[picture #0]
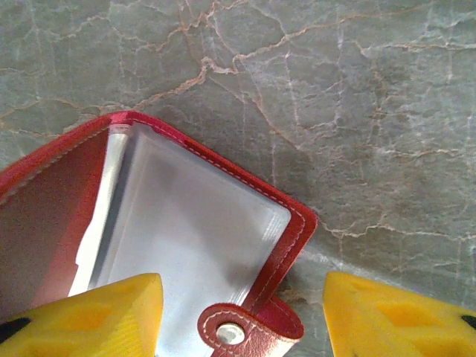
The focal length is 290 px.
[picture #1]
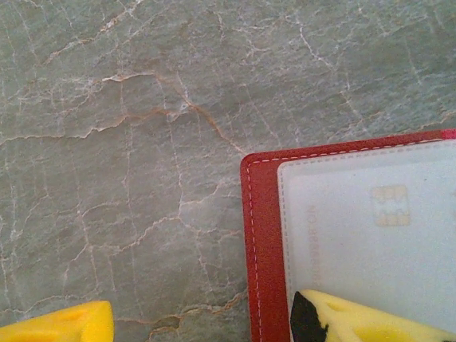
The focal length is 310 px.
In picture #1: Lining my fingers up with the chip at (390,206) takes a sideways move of 2 inches to the right.
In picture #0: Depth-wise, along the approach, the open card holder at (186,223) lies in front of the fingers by 1 inch.
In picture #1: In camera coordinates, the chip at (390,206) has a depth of 4 inches.
